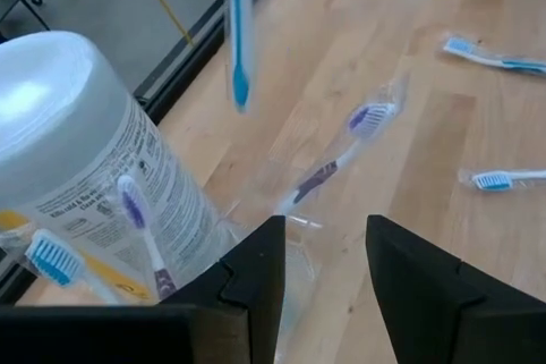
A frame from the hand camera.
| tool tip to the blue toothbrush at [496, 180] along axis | 20.1 cm |
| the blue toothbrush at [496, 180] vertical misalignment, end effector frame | 6.8 cm down |
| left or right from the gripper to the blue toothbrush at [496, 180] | Right |
